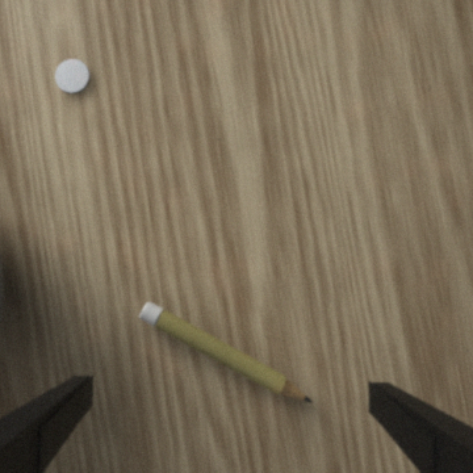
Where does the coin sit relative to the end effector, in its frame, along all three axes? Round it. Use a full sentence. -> Along the gripper's own axes, the coin is offset from the fingertips by 0.09m to the left, 0.15m up and 0.07m forward.
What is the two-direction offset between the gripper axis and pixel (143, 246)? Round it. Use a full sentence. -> To face pixel (143, 246) head-on, the hand should translate 0.05m to the left and 0.05m up.
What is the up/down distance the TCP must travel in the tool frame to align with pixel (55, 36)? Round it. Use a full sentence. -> In the eye-in-hand camera, the up/down gap between the gripper's aim and pixel (55, 36) is 0.17m up.
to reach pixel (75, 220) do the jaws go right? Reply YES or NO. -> NO
